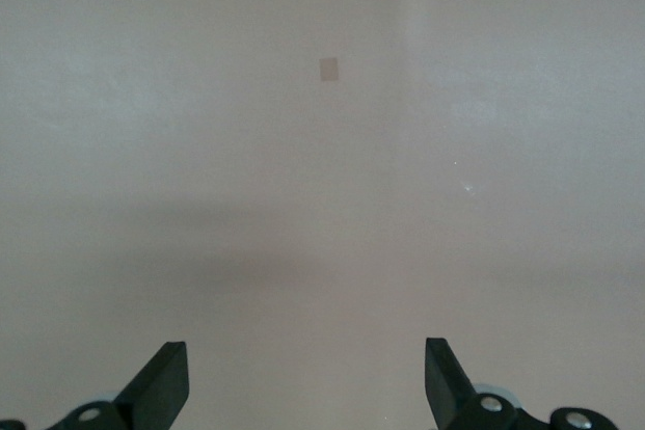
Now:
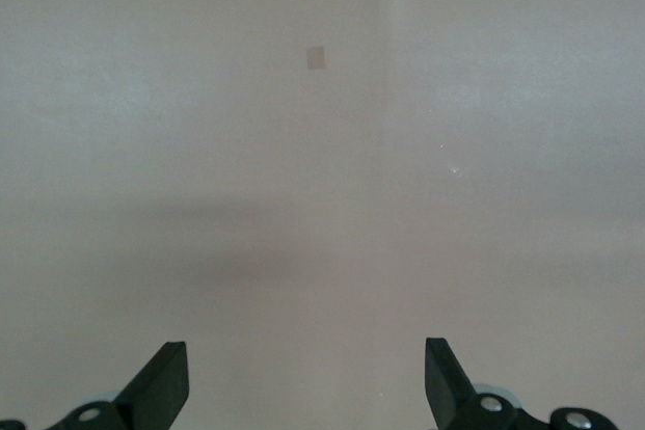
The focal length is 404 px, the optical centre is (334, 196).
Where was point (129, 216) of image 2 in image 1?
[131, 226]
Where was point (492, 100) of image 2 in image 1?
[508, 117]
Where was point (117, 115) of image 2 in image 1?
[123, 122]
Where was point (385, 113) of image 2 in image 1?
[399, 128]
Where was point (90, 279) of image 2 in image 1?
[88, 290]
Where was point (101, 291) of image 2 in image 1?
[98, 302]
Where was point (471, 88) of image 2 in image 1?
[486, 105]
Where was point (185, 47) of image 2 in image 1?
[195, 54]
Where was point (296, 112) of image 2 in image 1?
[307, 124]
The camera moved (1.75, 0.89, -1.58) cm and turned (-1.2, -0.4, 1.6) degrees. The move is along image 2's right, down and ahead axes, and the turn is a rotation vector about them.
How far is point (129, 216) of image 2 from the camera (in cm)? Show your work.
Same point in image 1: (131, 226)
Lens distortion: small
With the camera's turn undone = (131, 226) rotated by (1.2, 0.4, -1.6) degrees = (136, 223)
Shift in x = 136 - 129 = 7 px, too small to triangulate
Depth ≈ 59.4 cm
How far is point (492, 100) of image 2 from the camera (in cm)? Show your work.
Same point in image 1: (508, 117)
Lens distortion: small
With the camera's turn undone = (508, 117) rotated by (1.2, 0.4, -1.6) degrees = (510, 103)
Shift in x = 510 - 492 = 18 px
Pixels from centre = 510 - 334 = 176 px
Depth = (focal length · move right - pixels from centre · move ahead) / shift = (404 · 1.75 - 176 · (-1.58)) / 18 = (707 - (-278.08)) / 18 = 985.08 / 18 = 54.7 cm
